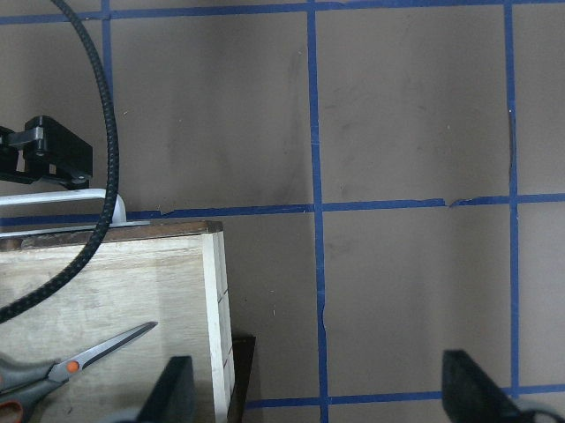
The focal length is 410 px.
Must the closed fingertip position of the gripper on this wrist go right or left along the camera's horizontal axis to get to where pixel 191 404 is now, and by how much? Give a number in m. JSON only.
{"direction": "left", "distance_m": 0.044}

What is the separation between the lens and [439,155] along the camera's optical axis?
0.49 meters

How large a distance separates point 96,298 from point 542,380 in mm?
530

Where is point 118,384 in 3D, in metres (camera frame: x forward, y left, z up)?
(0.371, 0.150, -0.156)

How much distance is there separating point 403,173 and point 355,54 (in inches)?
6.04

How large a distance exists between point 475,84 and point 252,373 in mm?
444

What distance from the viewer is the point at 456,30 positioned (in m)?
0.49

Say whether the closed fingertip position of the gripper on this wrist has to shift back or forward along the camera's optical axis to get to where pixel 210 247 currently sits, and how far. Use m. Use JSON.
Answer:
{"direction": "forward", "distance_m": 0.178}

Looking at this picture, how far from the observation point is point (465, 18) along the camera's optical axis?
48.8 cm

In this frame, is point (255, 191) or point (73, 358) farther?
point (255, 191)

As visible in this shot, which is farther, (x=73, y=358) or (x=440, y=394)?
(x=440, y=394)

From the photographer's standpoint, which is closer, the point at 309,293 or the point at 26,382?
the point at 26,382

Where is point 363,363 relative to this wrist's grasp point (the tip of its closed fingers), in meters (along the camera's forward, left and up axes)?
(0.345, -0.086, -0.128)

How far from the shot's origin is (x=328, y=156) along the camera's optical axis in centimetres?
49.3

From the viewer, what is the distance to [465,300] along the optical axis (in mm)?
504

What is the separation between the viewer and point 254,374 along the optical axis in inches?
19.85

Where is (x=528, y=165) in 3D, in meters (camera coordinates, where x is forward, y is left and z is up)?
(0.498, -0.298, 0.059)

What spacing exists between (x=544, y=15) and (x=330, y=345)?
0.48 m

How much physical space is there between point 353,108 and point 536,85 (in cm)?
22.4

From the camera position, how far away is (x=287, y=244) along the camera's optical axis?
1.630 feet

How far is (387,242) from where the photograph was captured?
499 mm

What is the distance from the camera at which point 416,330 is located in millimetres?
505

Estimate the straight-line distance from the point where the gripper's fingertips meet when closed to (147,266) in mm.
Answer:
258

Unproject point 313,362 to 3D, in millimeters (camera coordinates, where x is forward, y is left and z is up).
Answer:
(505, -37, -184)

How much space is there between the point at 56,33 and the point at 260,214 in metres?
0.32
